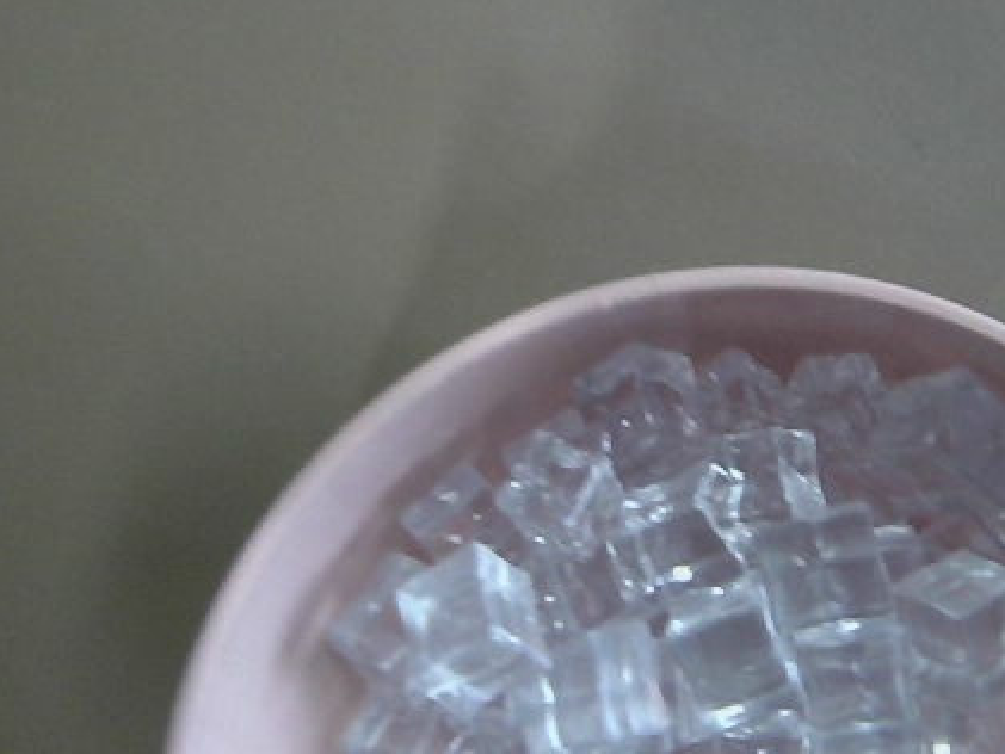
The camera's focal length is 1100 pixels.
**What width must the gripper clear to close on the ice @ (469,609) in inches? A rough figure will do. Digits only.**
1

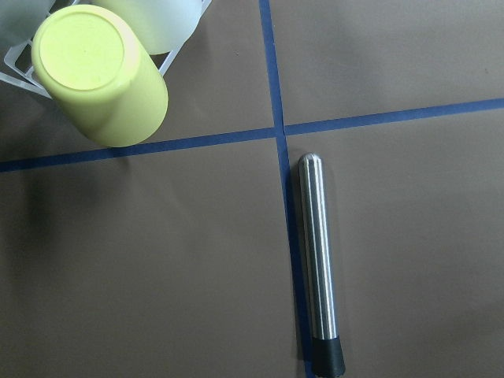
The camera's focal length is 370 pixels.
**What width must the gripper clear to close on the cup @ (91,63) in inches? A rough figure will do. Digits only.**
2

